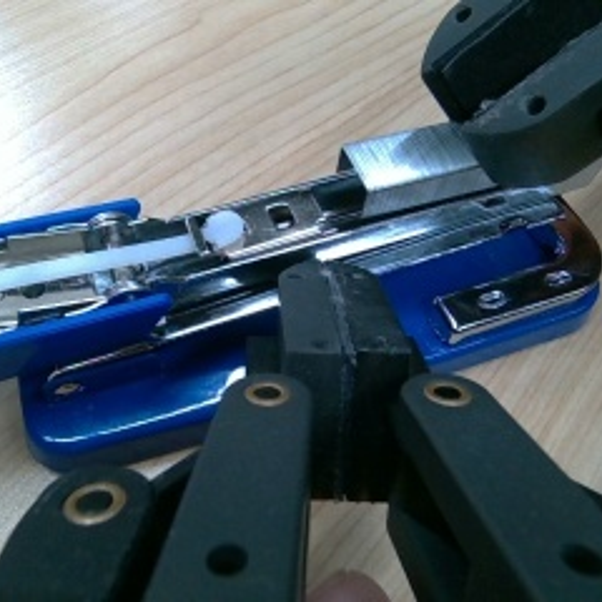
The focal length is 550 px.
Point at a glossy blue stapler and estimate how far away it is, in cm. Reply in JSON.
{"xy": [104, 304], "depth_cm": 9.1}
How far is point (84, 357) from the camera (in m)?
0.098
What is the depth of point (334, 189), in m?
0.107
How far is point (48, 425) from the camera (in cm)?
10.0
